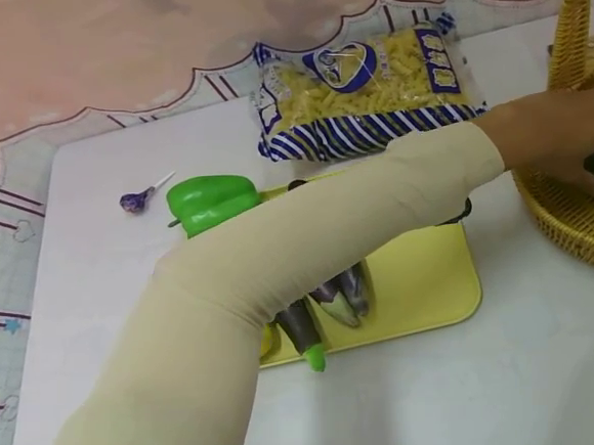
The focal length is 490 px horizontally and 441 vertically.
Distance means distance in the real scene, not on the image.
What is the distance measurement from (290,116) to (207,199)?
0.439 feet

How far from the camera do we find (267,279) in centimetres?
26.7

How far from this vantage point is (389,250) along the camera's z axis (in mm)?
498

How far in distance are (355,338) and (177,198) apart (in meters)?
0.241

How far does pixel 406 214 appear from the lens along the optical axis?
0.980ft

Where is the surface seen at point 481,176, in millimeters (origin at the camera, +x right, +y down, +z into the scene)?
(122, -35, 312)

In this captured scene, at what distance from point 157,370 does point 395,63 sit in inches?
17.16

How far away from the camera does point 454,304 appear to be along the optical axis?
0.452 m

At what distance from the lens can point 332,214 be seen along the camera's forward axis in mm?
279

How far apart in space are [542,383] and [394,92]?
0.359 metres

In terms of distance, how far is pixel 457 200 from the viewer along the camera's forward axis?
12.37 inches

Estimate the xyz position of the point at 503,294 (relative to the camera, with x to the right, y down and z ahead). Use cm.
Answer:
(19.8, 7.7, 44.3)

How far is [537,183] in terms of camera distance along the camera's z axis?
1.547ft

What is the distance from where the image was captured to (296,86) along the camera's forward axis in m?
0.591

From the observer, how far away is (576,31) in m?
0.374

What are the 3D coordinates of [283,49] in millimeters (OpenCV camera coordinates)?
(-12, -229, 626)
